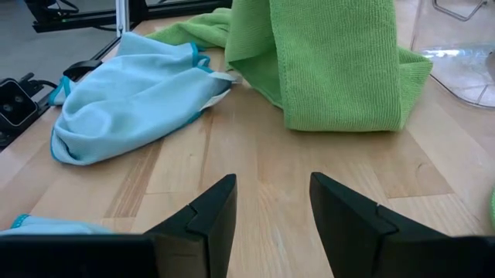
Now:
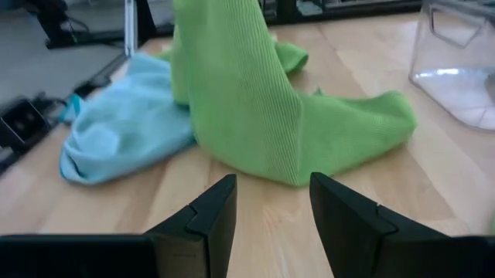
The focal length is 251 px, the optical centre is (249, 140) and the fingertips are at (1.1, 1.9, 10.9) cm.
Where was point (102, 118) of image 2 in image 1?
[93, 99]
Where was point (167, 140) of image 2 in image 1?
[161, 121]
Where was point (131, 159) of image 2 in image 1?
[124, 139]
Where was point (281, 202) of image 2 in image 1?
[277, 181]
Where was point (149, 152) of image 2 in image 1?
[143, 132]
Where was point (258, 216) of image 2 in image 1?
[253, 194]
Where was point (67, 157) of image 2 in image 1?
[58, 139]
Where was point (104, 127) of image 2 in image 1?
[95, 108]
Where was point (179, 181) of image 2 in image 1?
[174, 161]
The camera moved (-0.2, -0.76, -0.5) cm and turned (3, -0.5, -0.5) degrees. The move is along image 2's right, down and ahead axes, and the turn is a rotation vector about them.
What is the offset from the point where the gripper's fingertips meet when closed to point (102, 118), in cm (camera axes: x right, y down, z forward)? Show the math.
Match in image 1: (93, 99)
Lens distortion: small
Corrected for the turn = (93, 99) rotated by (-3, 0.5, 0.5) degrees = (97, 111)
Parallax in y = 111 − 118 = -7 px, too small to triangulate
Estimated depth ≈ 28.3 cm
Right of the camera = (x − centre x) × depth / focal length = (102 − 249) × 28.3 / 251 = -16.6 cm
Down from the camera = (y − centre y) × depth / focal length = (118 − 140) × 28.3 / 251 = -2.5 cm
Offset = (right, down, depth) − fingertips = (-16.6, -2.5, 28.3) − (1.1, 1.9, 10.9) = (-17.7, -4.4, 17.4) cm
Between the fingers? no
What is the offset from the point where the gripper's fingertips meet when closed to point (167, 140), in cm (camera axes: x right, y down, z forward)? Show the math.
Match in image 1: (161, 121)
Lens distortion: small
Corrected for the turn = (161, 121) rotated by (-3, 0.5, 0.5) degrees = (164, 133)
Parallax in y = 133 − 140 = -7 px, too small to triangulate
Estimated depth ≈ 26.8 cm
Right of the camera = (x − centre x) × depth / focal length = (167 − 249) × 26.8 / 251 = -8.8 cm
Down from the camera = (y − centre y) × depth / focal length = (140 − 140) × 26.8 / 251 = 0.0 cm
Offset = (right, down, depth) − fingertips = (-8.8, 0.0, 26.8) − (1.1, 1.9, 10.9) = (-9.9, -1.9, 15.9) cm
Between the fingers? no
